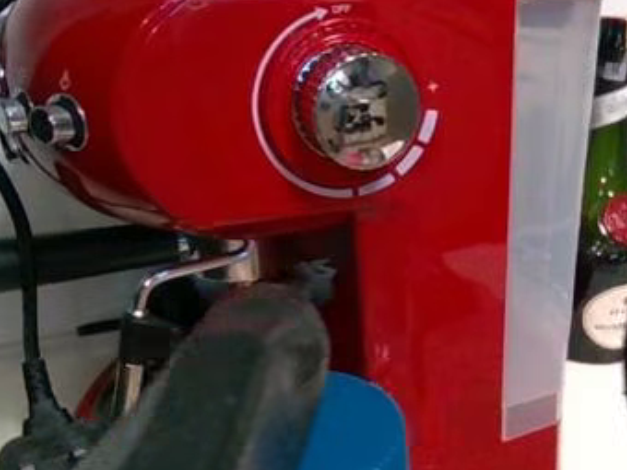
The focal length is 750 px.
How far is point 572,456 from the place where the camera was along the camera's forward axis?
41.9 centimetres

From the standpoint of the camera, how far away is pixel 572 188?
0.319 meters

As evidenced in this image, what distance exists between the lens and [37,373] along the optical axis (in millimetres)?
354

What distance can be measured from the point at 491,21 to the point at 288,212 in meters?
0.105

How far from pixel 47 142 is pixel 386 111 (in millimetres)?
115

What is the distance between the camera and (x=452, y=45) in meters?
0.274

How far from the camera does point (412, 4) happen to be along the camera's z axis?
26.8 cm

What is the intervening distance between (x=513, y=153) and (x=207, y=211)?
0.408 feet

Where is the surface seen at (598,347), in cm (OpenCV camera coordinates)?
(19.3, 7.7, 48.8)

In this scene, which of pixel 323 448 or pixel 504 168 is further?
pixel 504 168

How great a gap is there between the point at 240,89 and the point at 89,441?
17.2 cm

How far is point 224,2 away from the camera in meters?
0.252

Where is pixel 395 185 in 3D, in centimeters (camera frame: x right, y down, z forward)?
(3.2, -1.9, 28.5)

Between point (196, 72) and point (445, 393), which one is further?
point (445, 393)

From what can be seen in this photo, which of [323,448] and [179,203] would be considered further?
[179,203]

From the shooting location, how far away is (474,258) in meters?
0.308

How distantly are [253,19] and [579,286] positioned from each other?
0.317 meters

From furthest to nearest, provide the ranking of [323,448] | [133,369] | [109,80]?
[133,369] → [109,80] → [323,448]

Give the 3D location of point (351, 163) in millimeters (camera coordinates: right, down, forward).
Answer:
(13, -24, 258)

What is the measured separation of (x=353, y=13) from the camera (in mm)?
262

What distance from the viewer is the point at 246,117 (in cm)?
25.8

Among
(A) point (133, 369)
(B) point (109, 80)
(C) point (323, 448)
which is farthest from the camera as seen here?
(A) point (133, 369)

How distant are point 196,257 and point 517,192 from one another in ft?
0.445
